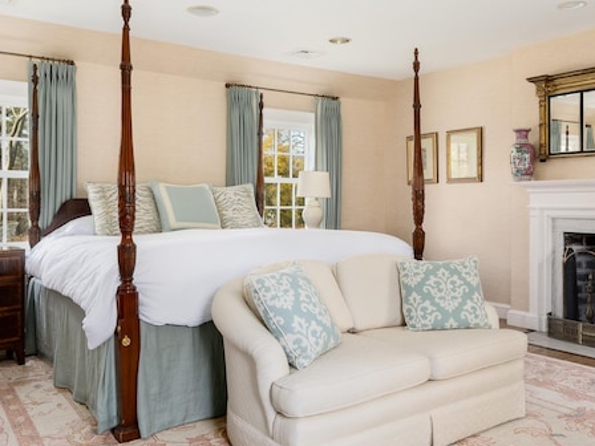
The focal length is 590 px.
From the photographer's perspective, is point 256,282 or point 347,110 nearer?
point 256,282

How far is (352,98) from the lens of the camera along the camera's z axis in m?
6.60

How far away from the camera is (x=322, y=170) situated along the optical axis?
20.7ft

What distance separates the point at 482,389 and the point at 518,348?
0.98 feet

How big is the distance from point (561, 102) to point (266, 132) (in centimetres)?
291

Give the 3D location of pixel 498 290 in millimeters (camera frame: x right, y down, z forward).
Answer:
(1981, 660, 5625)

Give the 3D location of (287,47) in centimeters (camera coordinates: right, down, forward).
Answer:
(-9, -162, 546)

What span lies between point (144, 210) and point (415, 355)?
8.83ft

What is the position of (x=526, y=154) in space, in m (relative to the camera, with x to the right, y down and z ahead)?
(2.00, -0.60, 5.00)

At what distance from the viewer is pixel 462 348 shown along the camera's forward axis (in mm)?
2683

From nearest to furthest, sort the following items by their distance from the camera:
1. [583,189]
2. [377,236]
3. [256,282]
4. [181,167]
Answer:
1. [256,282]
2. [377,236]
3. [583,189]
4. [181,167]

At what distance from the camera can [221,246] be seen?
3139mm

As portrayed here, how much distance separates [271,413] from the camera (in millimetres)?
2304

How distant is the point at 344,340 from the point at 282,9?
2739 millimetres

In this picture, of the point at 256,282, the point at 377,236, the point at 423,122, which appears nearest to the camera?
the point at 256,282

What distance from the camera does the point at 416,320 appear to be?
302 cm

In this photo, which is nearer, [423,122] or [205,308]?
[205,308]

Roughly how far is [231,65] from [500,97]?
2610mm

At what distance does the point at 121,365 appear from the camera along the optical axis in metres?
2.83

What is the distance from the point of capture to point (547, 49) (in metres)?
5.02

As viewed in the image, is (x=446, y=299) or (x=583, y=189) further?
(x=583, y=189)

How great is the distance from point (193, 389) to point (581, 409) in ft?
6.85

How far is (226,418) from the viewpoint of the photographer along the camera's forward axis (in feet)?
9.95
